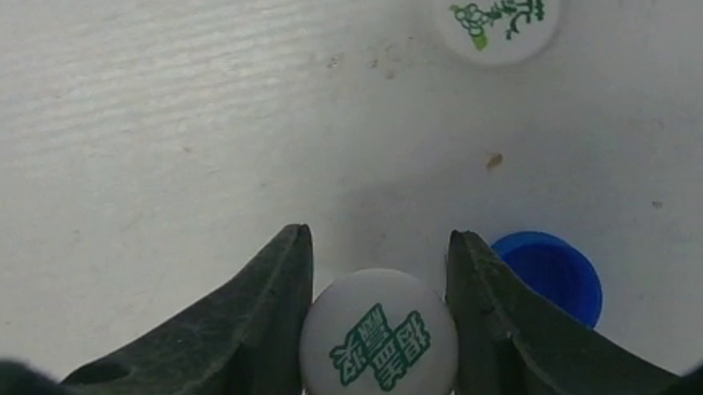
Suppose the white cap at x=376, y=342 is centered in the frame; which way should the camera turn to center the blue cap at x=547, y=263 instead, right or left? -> Right
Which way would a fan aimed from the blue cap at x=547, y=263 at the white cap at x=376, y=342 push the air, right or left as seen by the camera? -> Left
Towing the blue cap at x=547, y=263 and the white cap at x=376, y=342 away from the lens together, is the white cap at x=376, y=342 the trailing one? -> Yes
